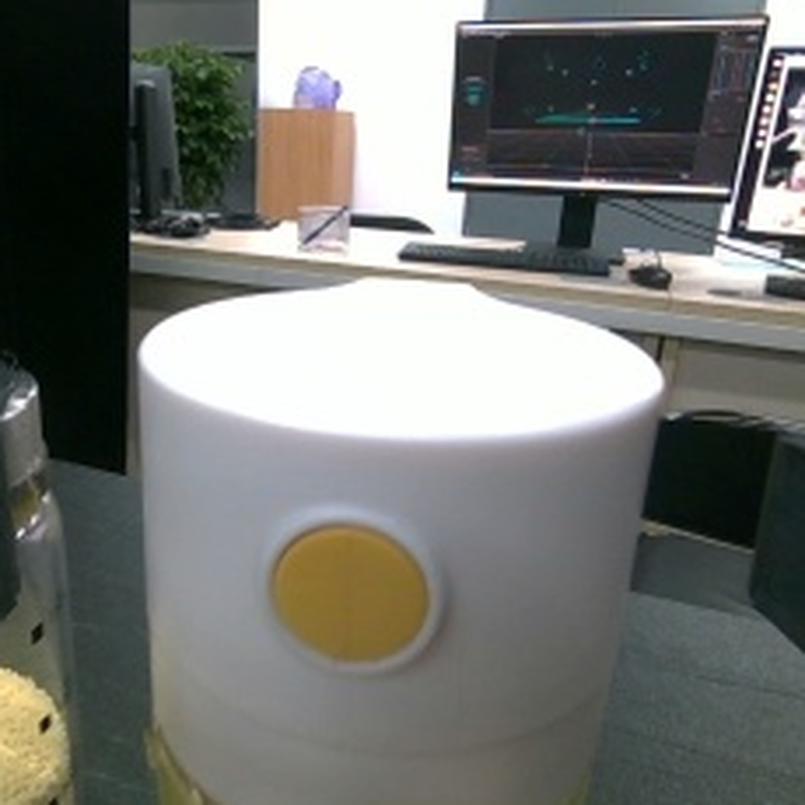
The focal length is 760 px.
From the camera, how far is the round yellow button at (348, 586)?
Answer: 2.6 inches
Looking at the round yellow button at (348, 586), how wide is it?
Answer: 0.5 inches
